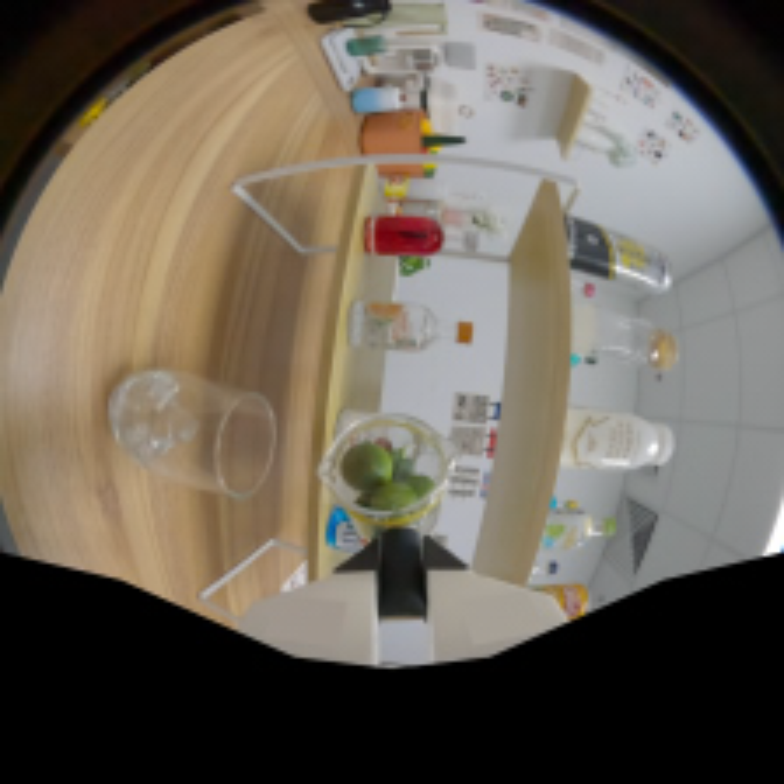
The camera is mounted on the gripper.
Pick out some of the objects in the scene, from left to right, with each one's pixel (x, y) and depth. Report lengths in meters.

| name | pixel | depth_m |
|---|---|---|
| clear glass cup | [187, 428] | 0.132 |
| wooden shelf | [355, 376] | 0.275 |
| clear glass bottle | [372, 323] | 0.229 |
| red bottle | [383, 236] | 0.239 |
| clear glass bottle | [411, 208] | 0.635 |
| wooden shelf | [537, 386] | 0.236 |
| white bottle | [593, 439] | 0.200 |
| clear glass bottle | [610, 334] | 0.201 |

